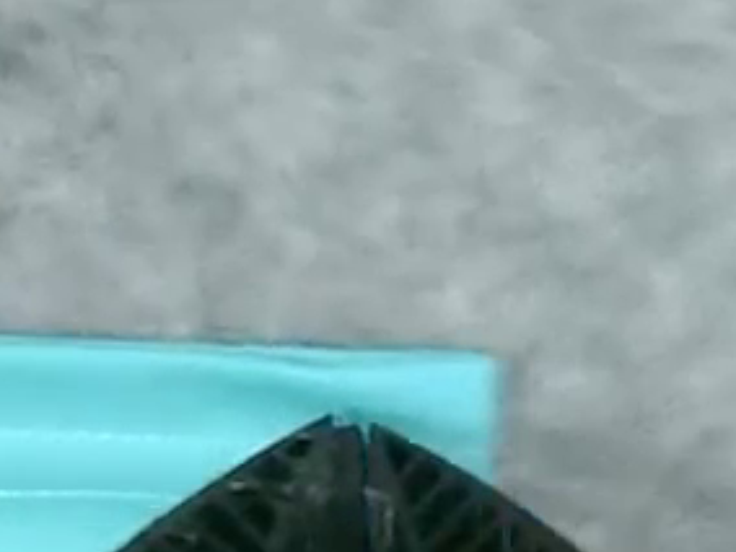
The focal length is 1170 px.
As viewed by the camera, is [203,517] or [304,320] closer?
[203,517]

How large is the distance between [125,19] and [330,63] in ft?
0.071

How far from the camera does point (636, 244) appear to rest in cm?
13.2

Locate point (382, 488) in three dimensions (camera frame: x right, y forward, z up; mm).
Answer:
(1, 118, -21)

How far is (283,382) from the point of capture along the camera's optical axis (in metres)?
0.130

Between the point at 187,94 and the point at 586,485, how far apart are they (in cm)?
6.3

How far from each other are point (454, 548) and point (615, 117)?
2.03 inches

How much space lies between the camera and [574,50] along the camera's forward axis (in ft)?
0.420

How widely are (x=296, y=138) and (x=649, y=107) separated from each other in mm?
39

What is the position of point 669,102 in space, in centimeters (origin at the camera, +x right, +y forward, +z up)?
(3.4, 13.0, 1.9)

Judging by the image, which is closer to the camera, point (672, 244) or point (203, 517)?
point (203, 517)

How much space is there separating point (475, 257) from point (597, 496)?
0.032m

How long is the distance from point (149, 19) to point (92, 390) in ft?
0.130

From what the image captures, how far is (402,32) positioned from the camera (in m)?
0.127

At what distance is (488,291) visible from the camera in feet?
0.433

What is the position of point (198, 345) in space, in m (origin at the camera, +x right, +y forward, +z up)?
(-0.019, 0.130, -0.008)

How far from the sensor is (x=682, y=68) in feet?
0.424

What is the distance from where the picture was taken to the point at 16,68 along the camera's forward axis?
0.411ft

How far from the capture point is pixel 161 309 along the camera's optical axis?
0.130m

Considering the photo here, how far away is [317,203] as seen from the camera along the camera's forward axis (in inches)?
5.09
